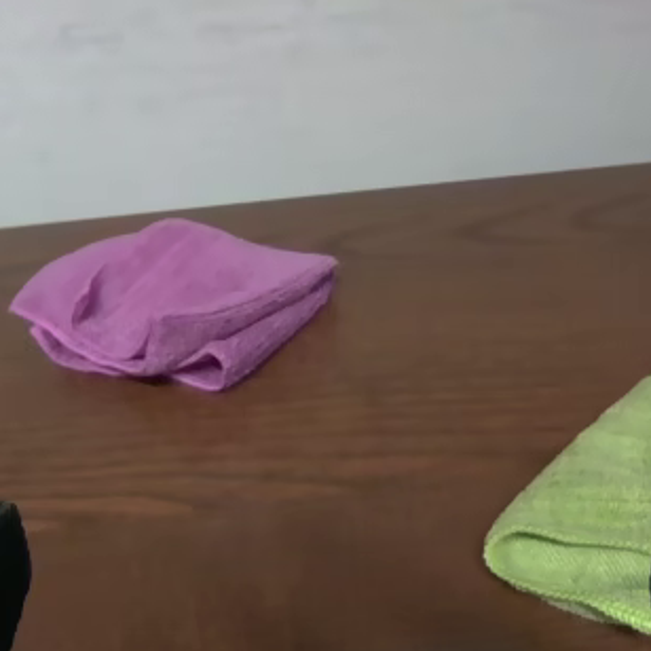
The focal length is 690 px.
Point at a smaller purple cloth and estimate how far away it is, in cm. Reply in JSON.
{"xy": [222, 313], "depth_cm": 40.0}
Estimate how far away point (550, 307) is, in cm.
45.2
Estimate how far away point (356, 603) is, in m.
0.276
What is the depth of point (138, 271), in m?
0.460
